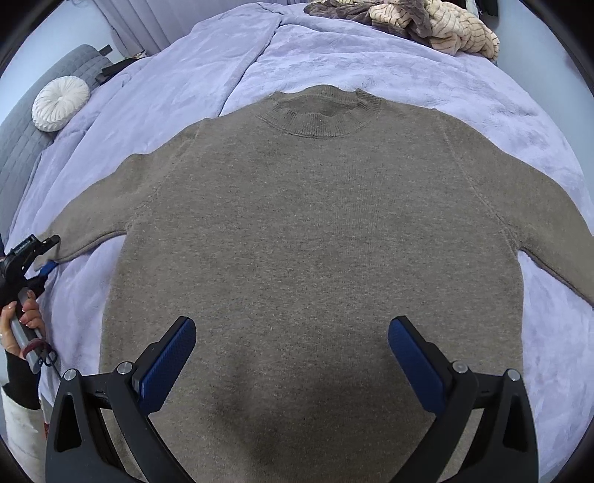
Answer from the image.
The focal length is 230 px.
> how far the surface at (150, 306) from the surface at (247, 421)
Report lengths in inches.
5.3 inches
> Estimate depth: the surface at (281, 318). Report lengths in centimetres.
16.3 centimetres
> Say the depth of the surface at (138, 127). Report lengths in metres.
0.312 metres
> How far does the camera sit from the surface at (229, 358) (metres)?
0.157 metres
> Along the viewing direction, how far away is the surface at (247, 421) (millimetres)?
134 millimetres
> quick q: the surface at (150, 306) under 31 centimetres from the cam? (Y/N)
Y
